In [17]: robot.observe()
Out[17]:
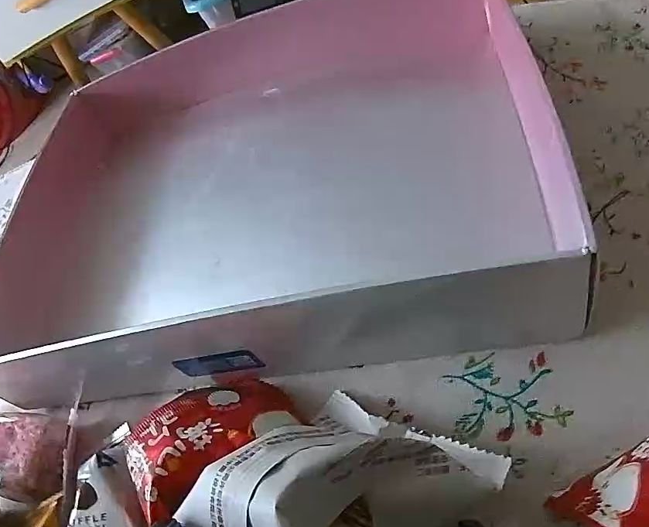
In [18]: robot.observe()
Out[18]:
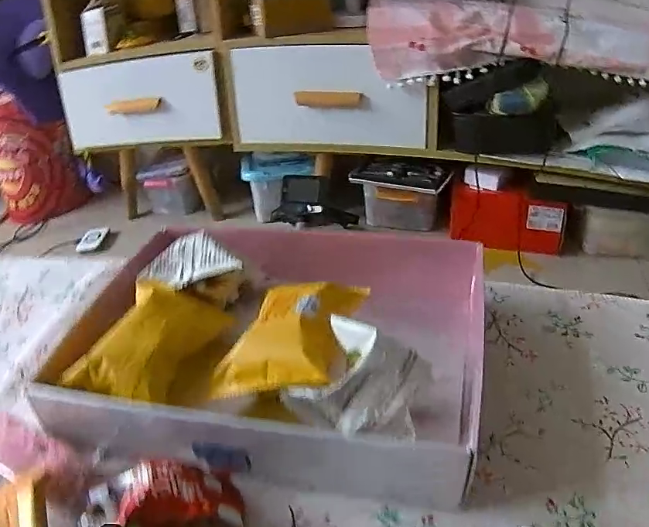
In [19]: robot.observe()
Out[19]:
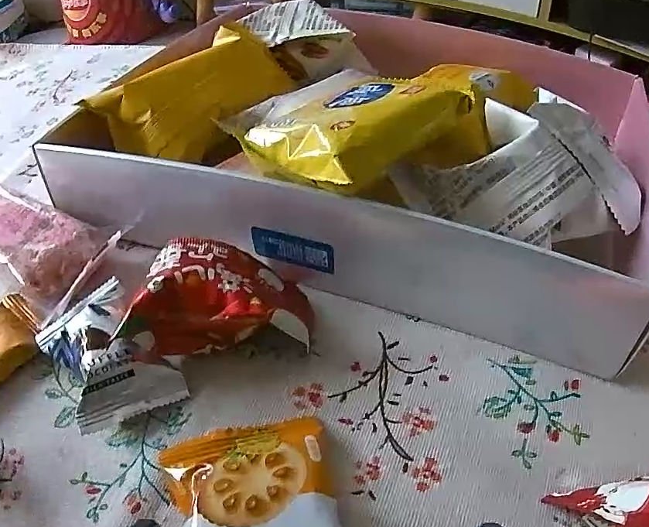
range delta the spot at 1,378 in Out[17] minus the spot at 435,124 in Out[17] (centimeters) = -4.2
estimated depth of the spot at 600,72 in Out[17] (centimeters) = 24.8
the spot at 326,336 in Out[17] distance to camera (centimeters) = 18.0
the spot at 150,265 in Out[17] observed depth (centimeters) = 26.7
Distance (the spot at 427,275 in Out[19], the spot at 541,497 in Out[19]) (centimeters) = 7.9
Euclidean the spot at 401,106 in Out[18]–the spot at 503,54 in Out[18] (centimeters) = 20.6
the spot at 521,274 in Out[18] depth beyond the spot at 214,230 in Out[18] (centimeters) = 58.6
